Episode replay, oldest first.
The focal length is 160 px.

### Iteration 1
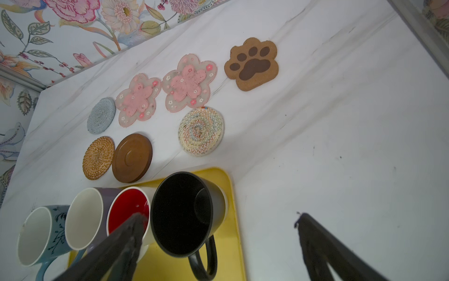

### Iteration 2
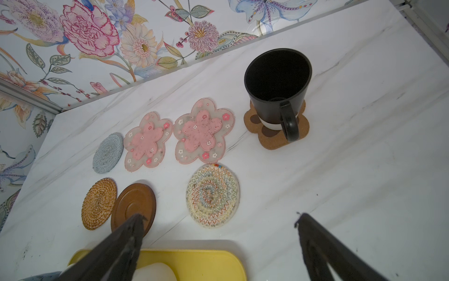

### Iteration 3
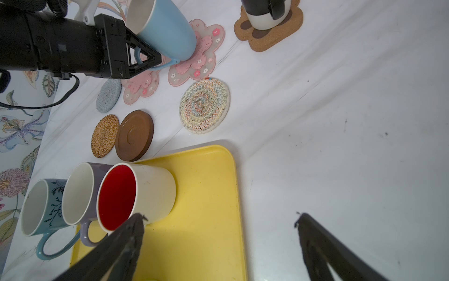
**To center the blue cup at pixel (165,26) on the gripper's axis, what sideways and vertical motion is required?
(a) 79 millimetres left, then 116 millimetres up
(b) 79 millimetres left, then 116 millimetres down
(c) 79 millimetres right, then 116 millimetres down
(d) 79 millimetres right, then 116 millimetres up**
a

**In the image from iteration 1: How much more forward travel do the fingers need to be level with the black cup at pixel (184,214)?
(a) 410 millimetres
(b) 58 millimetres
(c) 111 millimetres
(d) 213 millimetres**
c

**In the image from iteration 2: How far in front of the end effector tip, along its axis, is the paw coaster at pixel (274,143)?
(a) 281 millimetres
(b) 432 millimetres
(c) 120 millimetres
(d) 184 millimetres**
d

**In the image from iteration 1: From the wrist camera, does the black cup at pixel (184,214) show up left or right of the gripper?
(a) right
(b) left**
b

